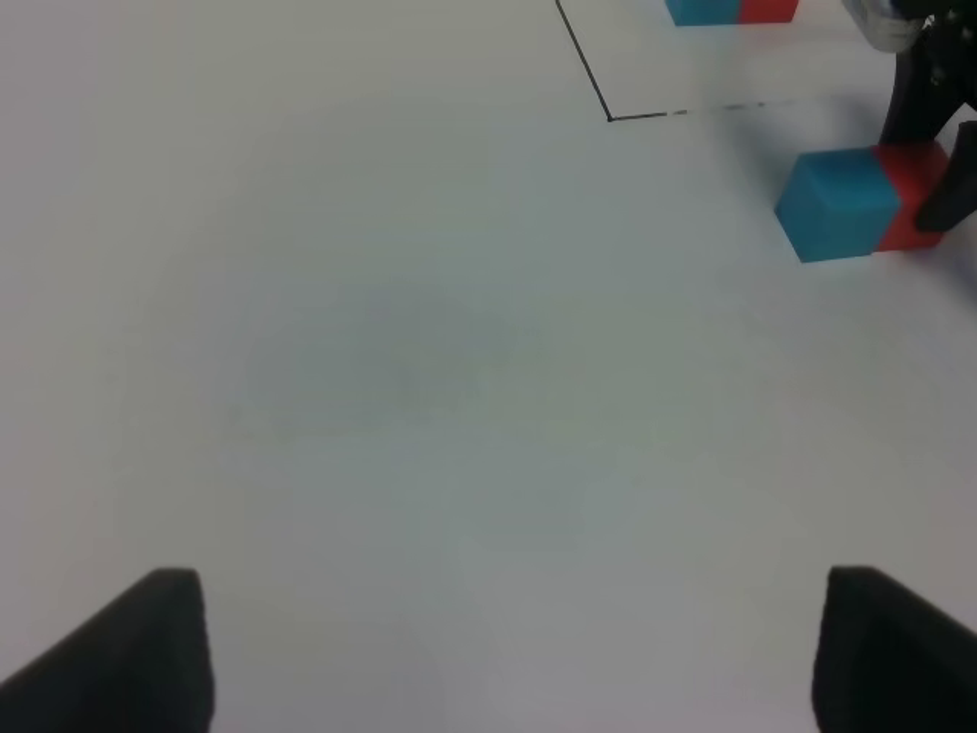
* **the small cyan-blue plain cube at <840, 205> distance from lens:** 44.2 cm
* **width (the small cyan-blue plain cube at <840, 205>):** 5.8 cm
